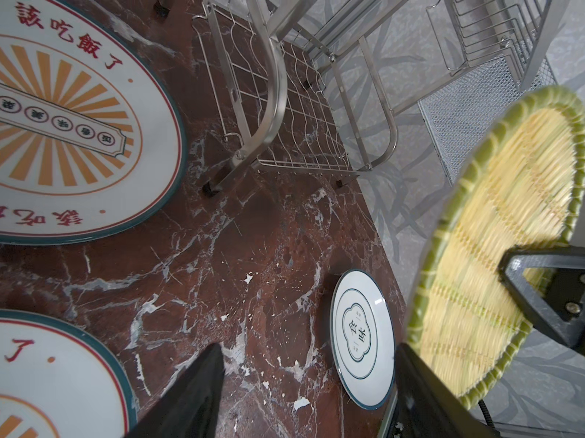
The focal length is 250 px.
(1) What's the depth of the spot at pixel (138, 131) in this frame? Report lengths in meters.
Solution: I'd say 0.259 m.
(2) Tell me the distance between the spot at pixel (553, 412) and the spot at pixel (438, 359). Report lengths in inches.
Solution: I get 28.7 in.
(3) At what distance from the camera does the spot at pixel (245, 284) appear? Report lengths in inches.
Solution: Somewhere near 11.8 in.
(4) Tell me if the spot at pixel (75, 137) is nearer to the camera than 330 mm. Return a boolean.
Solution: true
